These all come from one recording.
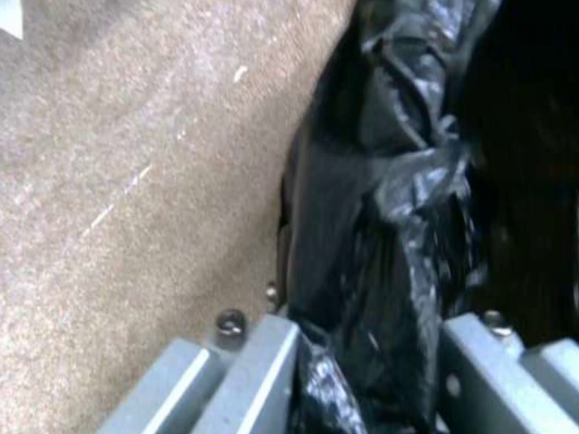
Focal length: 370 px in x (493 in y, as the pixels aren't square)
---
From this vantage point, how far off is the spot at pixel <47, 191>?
0.293 m.

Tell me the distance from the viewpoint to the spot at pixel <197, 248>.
0.320 m.

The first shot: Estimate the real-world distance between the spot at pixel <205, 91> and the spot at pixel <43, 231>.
0.153 m.

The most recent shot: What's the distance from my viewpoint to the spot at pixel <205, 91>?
0.317 m.

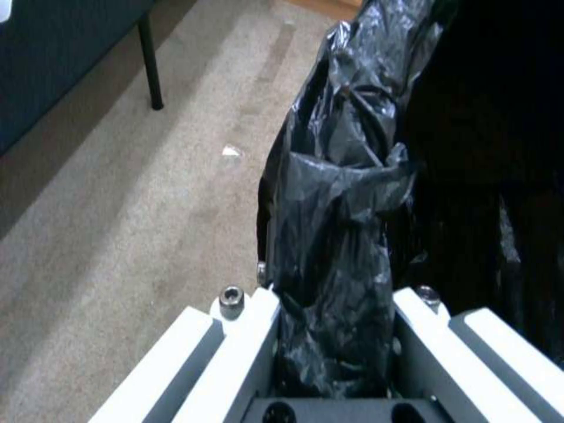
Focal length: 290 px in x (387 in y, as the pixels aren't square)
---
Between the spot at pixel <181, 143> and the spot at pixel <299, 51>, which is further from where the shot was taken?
The spot at pixel <299, 51>.

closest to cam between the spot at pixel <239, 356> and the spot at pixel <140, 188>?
The spot at pixel <239, 356>.

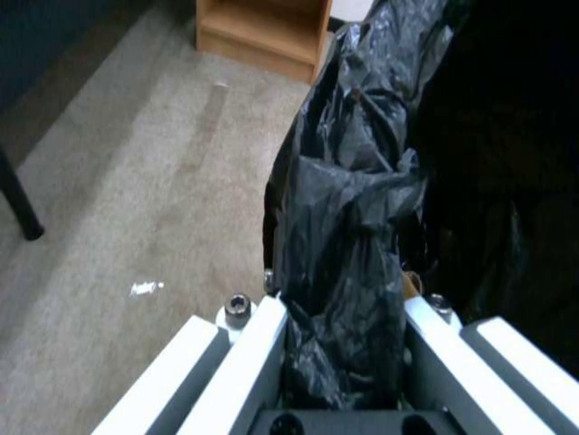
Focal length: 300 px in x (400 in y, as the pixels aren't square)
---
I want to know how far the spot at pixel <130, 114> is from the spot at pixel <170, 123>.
0.095 m.

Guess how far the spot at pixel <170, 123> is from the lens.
0.746 m.

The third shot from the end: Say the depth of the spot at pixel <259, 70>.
0.327 m.

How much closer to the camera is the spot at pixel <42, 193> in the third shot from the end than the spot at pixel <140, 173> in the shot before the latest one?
0.308 m.

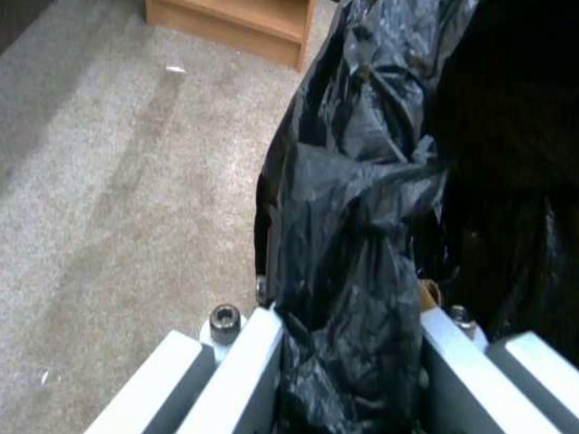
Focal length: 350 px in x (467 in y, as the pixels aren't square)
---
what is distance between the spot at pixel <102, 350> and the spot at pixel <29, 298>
0.115 m.

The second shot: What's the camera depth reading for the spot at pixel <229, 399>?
0.062 m.

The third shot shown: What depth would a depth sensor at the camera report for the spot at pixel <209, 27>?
0.913 m.

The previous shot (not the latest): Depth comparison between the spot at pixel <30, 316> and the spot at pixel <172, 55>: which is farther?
The spot at pixel <172, 55>.

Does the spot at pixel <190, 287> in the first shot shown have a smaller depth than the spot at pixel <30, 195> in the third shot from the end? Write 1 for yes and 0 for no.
1

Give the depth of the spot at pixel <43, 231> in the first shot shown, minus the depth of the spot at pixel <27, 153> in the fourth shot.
-0.279 m.

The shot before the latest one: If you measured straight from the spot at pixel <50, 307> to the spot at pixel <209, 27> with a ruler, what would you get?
0.717 m.

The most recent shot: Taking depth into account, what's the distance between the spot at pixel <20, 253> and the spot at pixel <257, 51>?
0.592 m.

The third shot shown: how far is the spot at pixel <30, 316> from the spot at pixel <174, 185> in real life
0.293 m.

